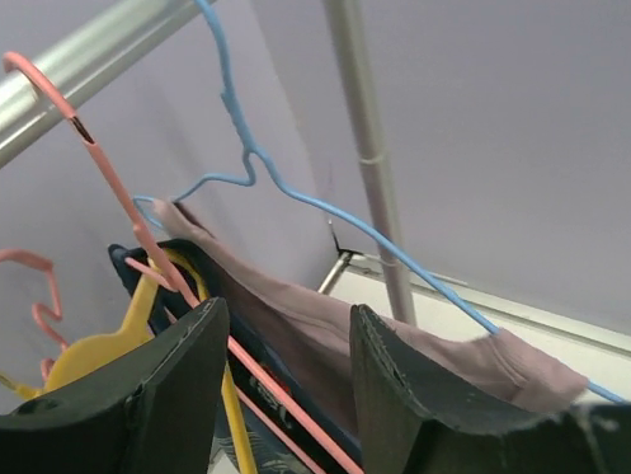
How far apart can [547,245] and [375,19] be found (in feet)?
1.064

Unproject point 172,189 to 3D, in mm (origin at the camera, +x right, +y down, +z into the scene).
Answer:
(-143, -47, 497)

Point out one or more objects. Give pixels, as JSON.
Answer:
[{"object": "blue wire hanger", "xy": [248, 144]}, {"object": "pink hanger", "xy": [109, 179]}, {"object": "yellow hanger", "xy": [103, 351]}]

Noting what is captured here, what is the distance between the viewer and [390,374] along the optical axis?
8.8 centimetres

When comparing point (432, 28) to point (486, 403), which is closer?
point (486, 403)

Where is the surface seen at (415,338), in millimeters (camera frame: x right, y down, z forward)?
(57, 57, 281)

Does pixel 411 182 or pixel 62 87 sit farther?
pixel 411 182

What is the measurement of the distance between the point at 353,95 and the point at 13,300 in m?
0.307

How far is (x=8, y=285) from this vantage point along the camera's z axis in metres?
0.382

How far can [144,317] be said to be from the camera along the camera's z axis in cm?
26.8

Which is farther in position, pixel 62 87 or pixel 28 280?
pixel 28 280

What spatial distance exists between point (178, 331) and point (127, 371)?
2.5 cm

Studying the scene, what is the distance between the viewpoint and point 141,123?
448 mm

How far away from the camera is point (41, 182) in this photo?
1.258 feet

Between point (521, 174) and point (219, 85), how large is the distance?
331 mm

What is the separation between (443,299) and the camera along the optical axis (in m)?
0.714

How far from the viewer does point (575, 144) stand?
47.5 cm

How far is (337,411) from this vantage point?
0.322 meters
